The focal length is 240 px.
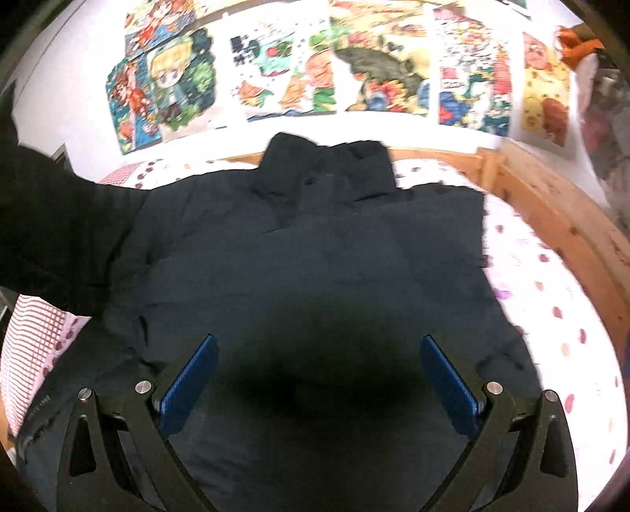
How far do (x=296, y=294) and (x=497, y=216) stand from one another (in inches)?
12.69

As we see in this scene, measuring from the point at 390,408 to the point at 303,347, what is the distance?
0.085 meters

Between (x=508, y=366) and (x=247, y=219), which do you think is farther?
(x=247, y=219)

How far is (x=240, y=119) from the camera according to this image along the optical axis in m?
0.584

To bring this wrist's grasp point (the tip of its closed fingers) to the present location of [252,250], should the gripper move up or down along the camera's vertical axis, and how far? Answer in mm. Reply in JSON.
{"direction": "up", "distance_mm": 55}

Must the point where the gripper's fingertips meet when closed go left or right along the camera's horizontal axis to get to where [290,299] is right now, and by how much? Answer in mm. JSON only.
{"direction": "left", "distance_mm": 26}

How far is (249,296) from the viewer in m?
0.235

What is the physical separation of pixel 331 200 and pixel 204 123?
538 mm

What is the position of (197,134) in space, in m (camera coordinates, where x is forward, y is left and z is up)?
(0.615, 0.370, 0.410)

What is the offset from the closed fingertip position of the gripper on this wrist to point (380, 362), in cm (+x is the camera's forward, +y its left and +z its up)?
(4.4, -4.7, -3.6)

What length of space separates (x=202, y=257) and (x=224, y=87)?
554 millimetres

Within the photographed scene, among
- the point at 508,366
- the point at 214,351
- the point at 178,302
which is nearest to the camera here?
the point at 214,351

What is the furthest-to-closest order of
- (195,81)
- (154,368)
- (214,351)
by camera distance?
(195,81) > (154,368) > (214,351)

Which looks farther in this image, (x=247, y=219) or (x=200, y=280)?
(x=247, y=219)

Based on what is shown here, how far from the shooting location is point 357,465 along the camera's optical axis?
0.120 m

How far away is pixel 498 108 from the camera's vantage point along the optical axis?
433 mm

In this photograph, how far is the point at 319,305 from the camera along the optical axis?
21.7 cm

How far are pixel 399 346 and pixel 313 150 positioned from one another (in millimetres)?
340

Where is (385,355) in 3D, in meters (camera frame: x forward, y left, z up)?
(0.176, -0.052, -0.068)

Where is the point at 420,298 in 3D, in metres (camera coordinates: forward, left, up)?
(0.203, -0.091, -0.028)

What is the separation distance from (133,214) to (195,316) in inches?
8.83

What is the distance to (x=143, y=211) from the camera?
310mm

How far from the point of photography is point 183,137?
62.0 cm

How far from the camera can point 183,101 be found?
0.536 metres

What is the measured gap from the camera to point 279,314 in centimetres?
21.7

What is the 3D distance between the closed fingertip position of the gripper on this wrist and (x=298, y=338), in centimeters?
7.4
